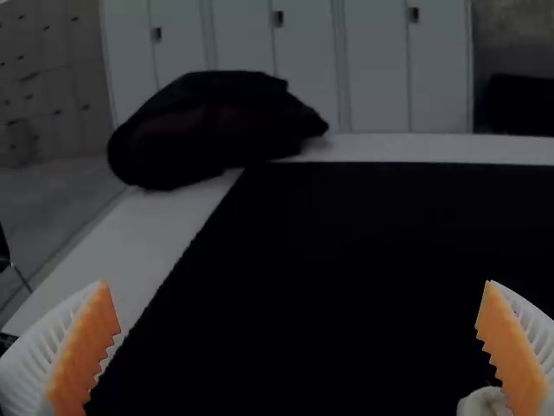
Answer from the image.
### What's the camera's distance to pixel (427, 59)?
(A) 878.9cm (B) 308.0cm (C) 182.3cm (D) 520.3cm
(B) 308.0cm

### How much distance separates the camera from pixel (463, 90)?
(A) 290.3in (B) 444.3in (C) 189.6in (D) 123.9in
(D) 123.9in

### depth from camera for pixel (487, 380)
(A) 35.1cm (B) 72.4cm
(A) 35.1cm

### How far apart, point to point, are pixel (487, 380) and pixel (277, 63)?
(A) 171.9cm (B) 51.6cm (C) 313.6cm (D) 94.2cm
(C) 313.6cm

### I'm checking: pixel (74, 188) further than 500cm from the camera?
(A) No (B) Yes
(A) No

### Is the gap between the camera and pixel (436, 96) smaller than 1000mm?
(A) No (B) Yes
(A) No

